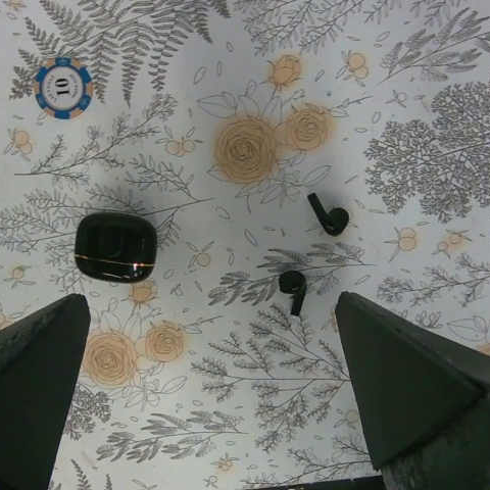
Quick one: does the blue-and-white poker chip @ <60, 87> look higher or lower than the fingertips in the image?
Higher
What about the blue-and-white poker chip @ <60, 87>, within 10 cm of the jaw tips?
No
